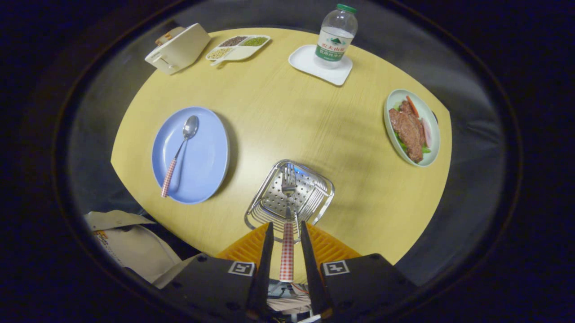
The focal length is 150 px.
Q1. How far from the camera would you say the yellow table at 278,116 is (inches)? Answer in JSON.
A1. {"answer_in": 10.5}

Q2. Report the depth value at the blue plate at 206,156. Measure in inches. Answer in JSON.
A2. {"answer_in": 10.2}

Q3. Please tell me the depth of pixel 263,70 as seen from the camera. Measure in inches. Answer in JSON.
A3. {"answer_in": 10.3}

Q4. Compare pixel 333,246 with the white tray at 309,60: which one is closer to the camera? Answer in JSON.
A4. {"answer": "pixel 333,246"}

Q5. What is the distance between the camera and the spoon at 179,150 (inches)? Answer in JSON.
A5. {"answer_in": 9.9}

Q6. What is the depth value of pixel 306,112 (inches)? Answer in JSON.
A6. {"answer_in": 10.5}

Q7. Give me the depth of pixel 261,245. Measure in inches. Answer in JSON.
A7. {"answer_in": 3.8}

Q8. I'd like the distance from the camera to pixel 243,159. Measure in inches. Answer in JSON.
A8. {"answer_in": 10.6}

